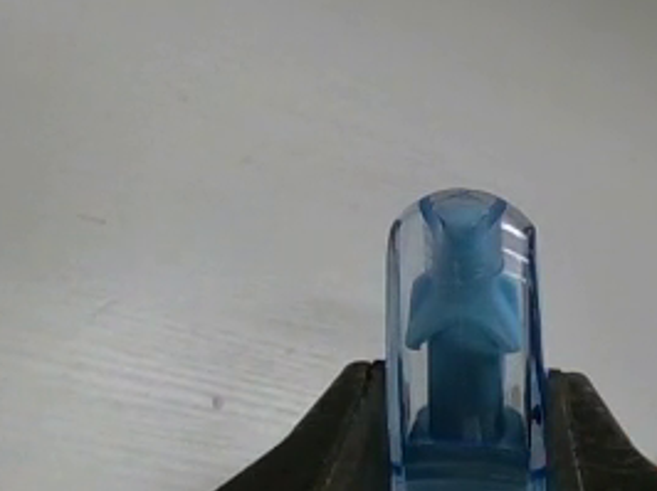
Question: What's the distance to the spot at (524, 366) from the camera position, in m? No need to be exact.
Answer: 0.13m

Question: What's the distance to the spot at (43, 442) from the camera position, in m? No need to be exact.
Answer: 0.35m

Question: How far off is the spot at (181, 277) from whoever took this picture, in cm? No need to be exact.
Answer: 39cm

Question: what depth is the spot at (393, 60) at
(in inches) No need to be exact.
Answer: 18in

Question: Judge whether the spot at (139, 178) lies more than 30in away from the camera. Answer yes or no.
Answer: no

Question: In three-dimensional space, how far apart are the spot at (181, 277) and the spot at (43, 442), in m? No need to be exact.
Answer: 0.08m

